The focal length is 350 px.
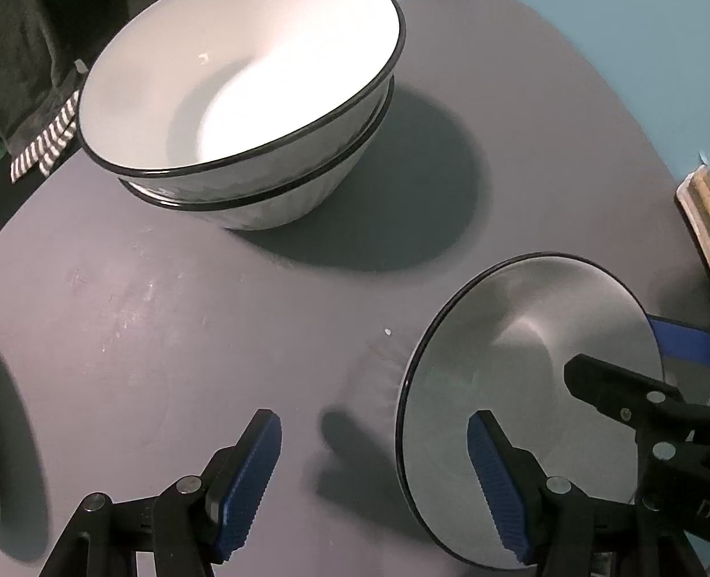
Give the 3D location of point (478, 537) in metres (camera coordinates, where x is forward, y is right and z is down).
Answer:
(0.089, 0.041, 0.082)

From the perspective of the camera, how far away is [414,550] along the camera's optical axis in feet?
0.41

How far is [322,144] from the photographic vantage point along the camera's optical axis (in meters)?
0.08

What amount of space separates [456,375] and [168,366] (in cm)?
12.4

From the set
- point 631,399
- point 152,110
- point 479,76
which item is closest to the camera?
point 631,399

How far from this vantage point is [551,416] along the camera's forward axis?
0.13m

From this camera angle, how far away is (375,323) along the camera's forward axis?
14.5 cm

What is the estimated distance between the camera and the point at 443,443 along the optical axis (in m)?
0.13

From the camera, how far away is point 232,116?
130 millimetres

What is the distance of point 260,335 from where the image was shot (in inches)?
5.57

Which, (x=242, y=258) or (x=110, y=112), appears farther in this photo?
(x=242, y=258)

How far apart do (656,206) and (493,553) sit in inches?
9.27

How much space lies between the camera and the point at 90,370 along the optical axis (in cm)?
13.2

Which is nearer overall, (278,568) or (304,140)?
(304,140)

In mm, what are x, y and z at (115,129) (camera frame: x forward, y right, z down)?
(93, -84, -58)

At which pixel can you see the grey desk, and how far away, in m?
(146, 327), 0.139 m

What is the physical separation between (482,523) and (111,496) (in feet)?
0.57

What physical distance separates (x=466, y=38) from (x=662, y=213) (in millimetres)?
179
